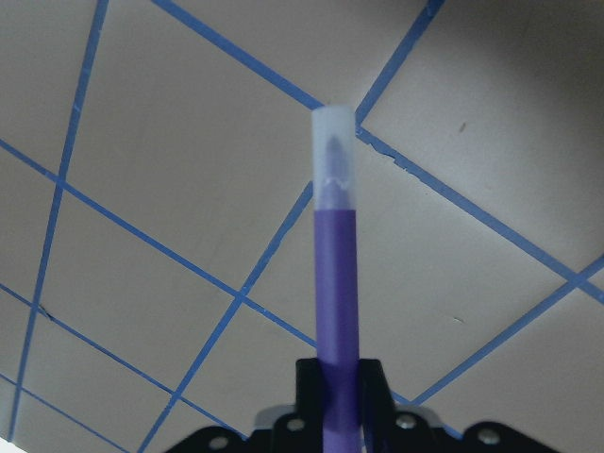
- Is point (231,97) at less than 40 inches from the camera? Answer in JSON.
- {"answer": true}
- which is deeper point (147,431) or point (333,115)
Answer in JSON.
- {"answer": "point (147,431)"}
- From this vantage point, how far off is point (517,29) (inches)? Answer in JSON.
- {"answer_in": 11.8}
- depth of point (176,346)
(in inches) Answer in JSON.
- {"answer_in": 23.3}
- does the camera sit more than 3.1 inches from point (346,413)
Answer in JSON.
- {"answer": true}
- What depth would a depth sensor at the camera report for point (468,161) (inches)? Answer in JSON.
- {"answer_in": 14.0}
